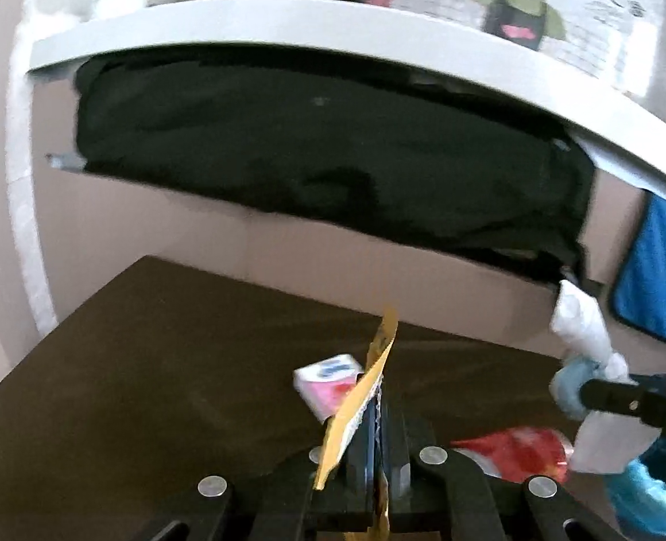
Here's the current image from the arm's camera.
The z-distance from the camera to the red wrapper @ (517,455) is 0.20 metres.
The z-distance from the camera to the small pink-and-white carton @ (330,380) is 0.28 metres.
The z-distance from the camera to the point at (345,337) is 0.37 metres.
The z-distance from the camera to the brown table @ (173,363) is 0.30 metres.
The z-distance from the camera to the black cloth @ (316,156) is 0.34 metres.
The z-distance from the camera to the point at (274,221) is 0.40 metres.
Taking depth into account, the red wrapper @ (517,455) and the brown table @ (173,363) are 0.30 metres apart.
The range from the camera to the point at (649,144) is 0.24 metres.
